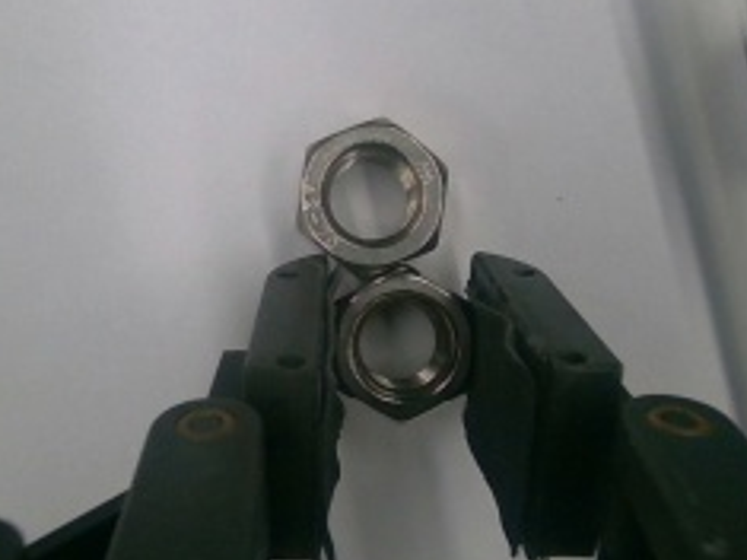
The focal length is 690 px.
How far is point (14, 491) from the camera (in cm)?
11.0
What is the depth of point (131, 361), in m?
0.110
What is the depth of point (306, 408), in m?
0.068
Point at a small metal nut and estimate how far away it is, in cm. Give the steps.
Pixel: (370, 144)
Opposite edges: (300, 195), (443, 195)
Span in pixels = 443 - 300 = 143 px
Physical span ≈ 2.1 cm
Distance = focal length × physical span / span in pixels = 690 × 2.1 / 143 = 10.1 cm
